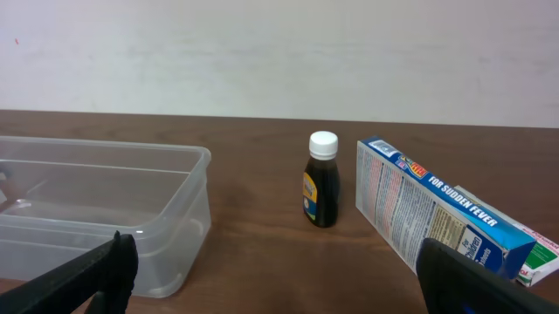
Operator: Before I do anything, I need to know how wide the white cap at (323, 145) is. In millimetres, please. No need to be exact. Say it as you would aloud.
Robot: Twenty-nine millimetres
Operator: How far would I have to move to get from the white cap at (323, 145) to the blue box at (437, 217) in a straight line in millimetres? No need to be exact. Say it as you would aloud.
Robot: One hundred nineteen millimetres
